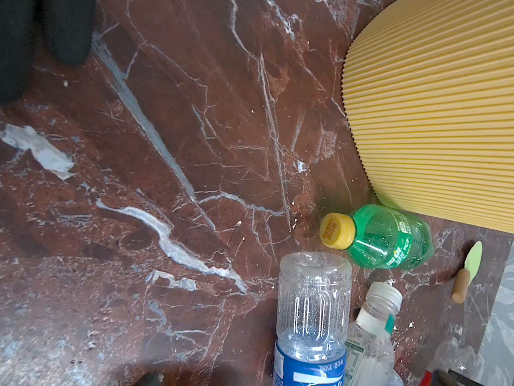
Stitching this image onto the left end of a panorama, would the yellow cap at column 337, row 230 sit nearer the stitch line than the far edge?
yes
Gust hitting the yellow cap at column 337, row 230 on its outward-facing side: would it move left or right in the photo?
left
